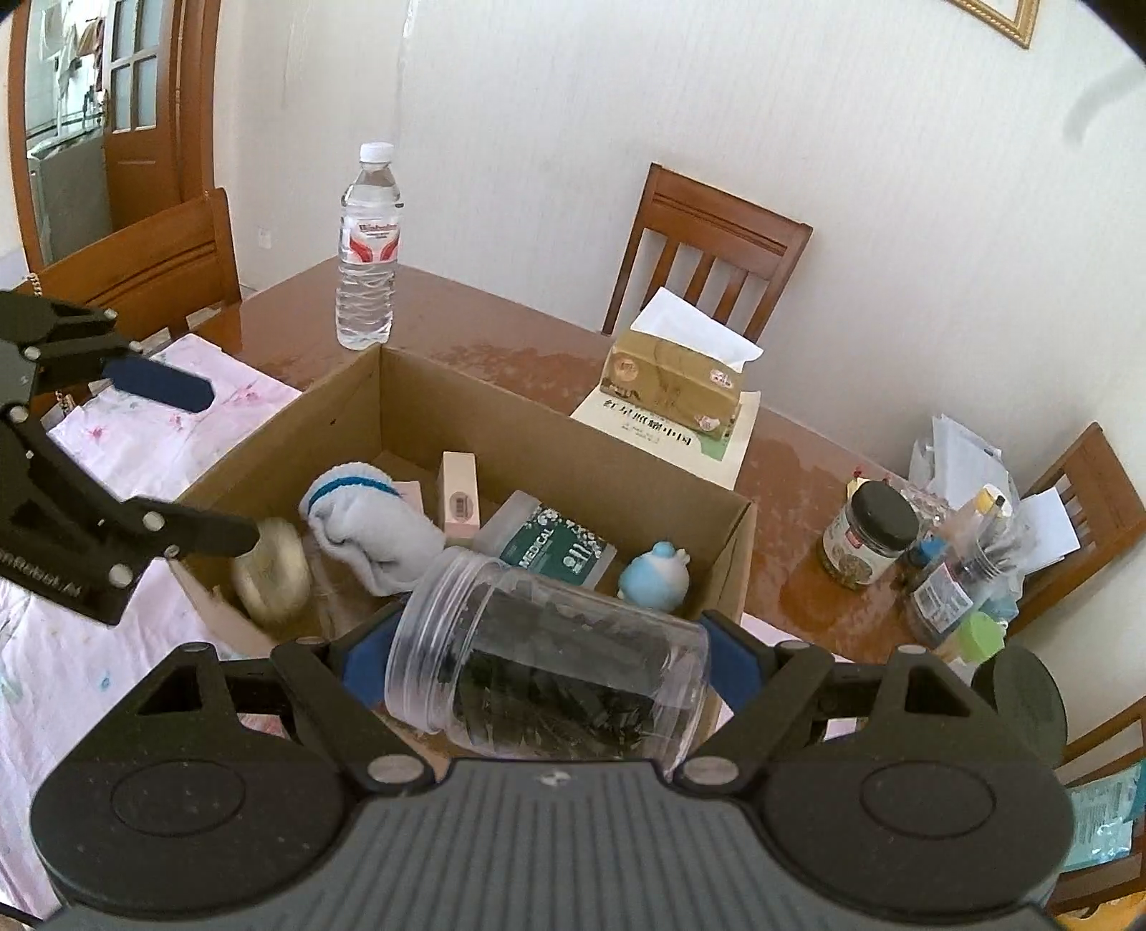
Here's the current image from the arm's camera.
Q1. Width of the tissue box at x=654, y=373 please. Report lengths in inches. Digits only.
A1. 2.8

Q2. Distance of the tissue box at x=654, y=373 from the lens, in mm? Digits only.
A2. 491

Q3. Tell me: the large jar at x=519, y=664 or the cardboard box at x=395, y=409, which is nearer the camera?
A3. large jar

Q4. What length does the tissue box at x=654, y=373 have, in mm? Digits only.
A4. 132

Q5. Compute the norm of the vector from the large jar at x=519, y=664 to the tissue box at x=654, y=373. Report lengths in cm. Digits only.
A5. 42.2

